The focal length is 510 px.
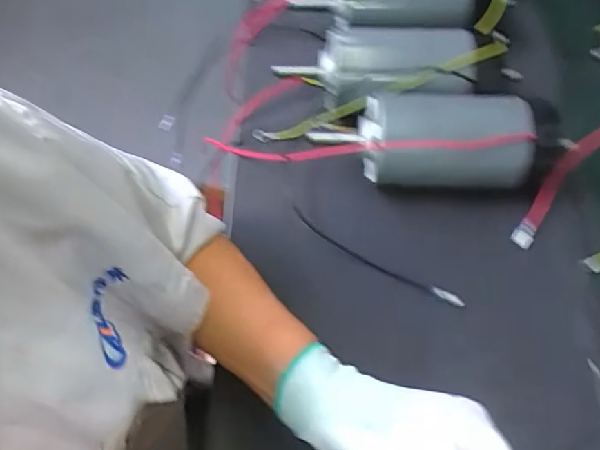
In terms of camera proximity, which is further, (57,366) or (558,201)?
(558,201)

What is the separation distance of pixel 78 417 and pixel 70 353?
1.12 inches

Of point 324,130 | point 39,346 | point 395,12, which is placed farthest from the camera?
point 395,12

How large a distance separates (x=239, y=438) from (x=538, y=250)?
29.9 cm

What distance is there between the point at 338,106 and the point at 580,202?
0.776 ft

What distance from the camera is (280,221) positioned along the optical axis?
460 millimetres

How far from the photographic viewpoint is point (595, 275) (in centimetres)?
43.2

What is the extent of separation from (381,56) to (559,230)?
22.5cm

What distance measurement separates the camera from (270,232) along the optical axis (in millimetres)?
467

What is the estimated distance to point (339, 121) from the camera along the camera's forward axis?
501mm

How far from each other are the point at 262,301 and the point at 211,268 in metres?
0.04

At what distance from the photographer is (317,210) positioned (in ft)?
1.60

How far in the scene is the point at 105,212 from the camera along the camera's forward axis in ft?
0.80

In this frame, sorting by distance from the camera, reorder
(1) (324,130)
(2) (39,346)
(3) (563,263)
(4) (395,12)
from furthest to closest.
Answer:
(4) (395,12), (1) (324,130), (3) (563,263), (2) (39,346)

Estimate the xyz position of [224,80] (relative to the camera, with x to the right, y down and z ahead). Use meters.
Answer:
(-0.100, -0.191, 0.674)

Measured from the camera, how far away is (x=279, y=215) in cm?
45.9

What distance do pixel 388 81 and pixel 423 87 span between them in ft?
0.12

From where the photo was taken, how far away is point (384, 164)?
0.46m

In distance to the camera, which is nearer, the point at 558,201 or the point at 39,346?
the point at 39,346

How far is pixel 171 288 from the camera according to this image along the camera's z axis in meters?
0.30

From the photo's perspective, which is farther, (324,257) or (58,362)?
(324,257)

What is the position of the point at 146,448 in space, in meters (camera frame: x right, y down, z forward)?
(-0.074, 0.108, 0.247)

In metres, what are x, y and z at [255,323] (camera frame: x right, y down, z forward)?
(-0.028, 0.063, 0.328)
